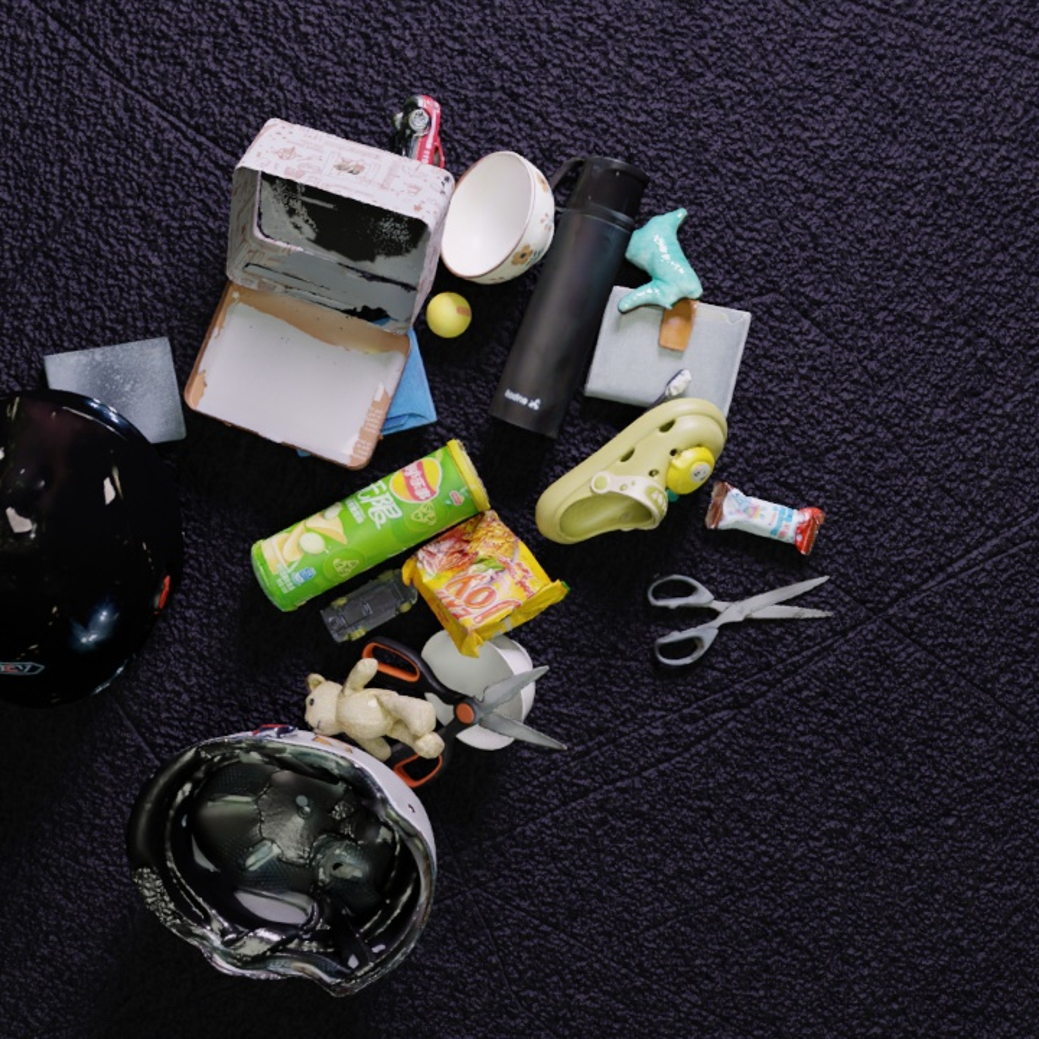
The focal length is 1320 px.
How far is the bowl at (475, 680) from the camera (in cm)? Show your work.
Edges: (494, 637), (494, 750)
Physical span ≈ 10.4 cm
Span in the image = 750 - 637 = 113 px
Depth = focal length × physical span / span in the image = 1320 × 10.4 / 113 = 121.5 cm
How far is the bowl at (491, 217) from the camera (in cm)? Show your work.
Edges: (497, 151), (497, 283)
Physical span ≈ 11.5 cm
Span in the image = 283 - 151 = 132 px
Depth = focal length × physical span / span in the image = 1320 × 11.5 / 132 = 115.0 cm
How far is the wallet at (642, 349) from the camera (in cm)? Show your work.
Edges: (597, 340), (739, 367)
Physical span ≈ 13.0 cm
Span in the image = √((739 - 597)² + (367 - 340)²) = 145 px
Depth = focal length × physical span / span in the image = 1320 × 13.0 / 145 = 118.3 cm
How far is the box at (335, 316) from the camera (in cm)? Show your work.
Edges: (355, 141), (271, 442)
Physical span ≈ 27.1 cm
Span in the image = √((355 - 271)² + (442 - 141)²) = 313 px
Depth = focal length × physical span / span in the image = 1320 × 27.1 / 313 = 114.3 cm
